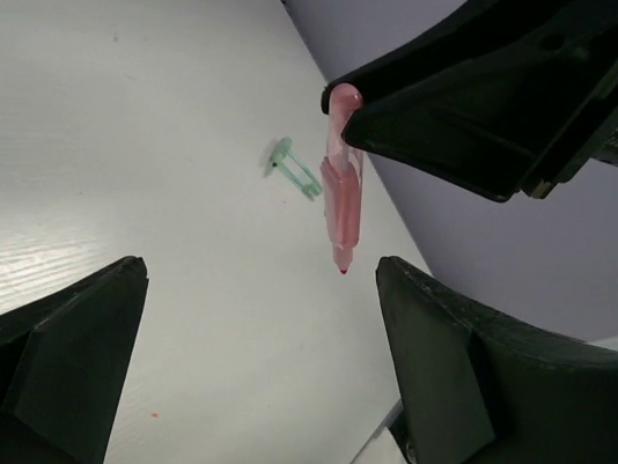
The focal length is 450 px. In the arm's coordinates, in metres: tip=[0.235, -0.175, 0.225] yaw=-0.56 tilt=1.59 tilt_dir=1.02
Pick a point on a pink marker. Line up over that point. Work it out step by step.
Pink marker: at (341, 164)
Going straight down, the gripper lands at: (29, 413)
Gap right in the image ≈ 0.029 m
Gap up in the image ≈ 0.054 m
Image right, in the arm's axes = (cos(yaw), sin(yaw)) = (cos(-0.56), sin(-0.56)) = (0.847, -0.531)
Image up, in the arm's axes = (-sin(yaw), cos(yaw)) = (0.531, 0.847)
Move = gap right × image right + gap up × image up = 0.029 × (0.847, -0.531) + 0.054 × (0.531, 0.847) = (0.053, 0.030) m
Target = tip + move = (0.235, -0.175) + (0.053, 0.030) = (0.288, -0.145) m
Length of the move = √(0.053² + 0.030²) = 0.061 m
Lined up before the move (within 0.02 m)? 0.061 ≥ 0.02, so no
